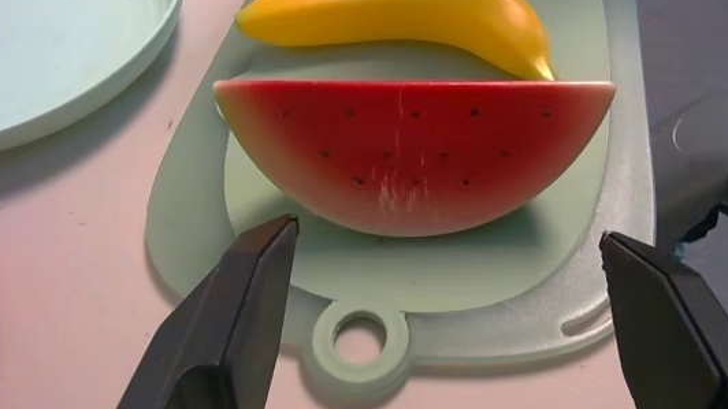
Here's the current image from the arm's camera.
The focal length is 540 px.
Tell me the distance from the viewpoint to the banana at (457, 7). 25.2 centimetres
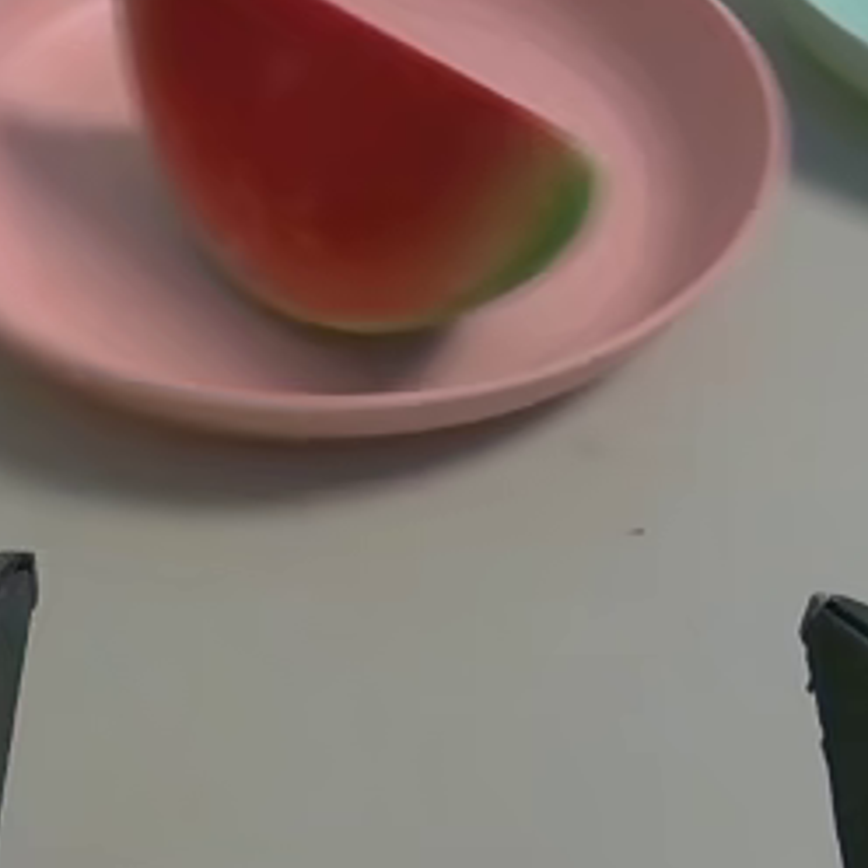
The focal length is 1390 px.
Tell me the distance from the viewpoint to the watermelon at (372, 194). 24.5 centimetres
